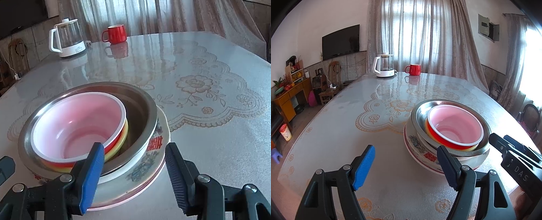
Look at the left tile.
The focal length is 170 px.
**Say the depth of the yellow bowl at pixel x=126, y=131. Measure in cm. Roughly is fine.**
17 centimetres

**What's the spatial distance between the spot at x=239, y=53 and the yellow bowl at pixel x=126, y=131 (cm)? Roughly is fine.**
55 centimetres

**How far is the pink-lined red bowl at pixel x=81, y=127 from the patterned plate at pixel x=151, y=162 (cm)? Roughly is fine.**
11 centimetres

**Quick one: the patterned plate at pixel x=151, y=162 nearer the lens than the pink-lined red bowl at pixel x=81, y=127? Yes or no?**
Yes

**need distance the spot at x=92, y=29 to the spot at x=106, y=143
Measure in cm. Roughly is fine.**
192 centimetres

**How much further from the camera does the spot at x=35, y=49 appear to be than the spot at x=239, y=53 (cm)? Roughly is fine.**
138 centimetres

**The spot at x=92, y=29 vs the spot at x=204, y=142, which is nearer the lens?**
The spot at x=204, y=142

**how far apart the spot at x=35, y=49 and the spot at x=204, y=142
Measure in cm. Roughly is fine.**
237 centimetres

